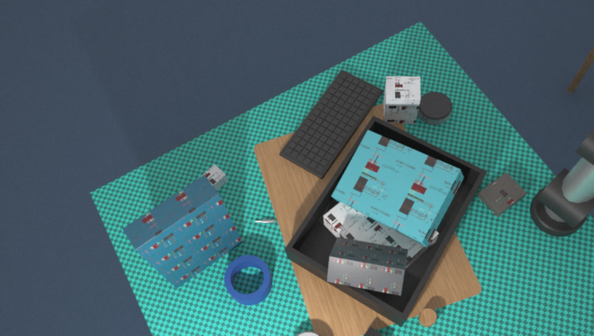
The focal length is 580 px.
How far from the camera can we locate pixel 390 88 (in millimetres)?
1397

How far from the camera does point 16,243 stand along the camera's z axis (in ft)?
7.288

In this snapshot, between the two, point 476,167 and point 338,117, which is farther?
point 338,117

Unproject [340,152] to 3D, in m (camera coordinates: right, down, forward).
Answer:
(0.111, -0.040, 1.459)

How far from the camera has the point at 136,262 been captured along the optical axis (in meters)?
1.381

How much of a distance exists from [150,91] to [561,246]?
1.776 metres

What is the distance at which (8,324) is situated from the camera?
2085 millimetres

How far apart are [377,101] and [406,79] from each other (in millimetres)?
138

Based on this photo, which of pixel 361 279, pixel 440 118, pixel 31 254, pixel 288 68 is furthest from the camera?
pixel 288 68

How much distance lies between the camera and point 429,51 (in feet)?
5.192

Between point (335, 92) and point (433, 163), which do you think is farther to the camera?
point (335, 92)

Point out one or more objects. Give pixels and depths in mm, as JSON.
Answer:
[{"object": "cylinder", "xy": [427, 317], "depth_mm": 1242}, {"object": "box", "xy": [398, 187], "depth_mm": 1268}, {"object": "can", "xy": [434, 108], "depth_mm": 1463}]

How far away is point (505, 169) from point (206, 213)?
29.35 inches

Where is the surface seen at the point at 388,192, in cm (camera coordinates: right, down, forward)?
(20.2, 5.3, 127.4)

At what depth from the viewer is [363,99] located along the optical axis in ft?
4.956

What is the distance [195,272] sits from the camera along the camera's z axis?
134.2 centimetres

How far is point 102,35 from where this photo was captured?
104.03 inches

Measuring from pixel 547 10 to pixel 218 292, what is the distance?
78.24 inches
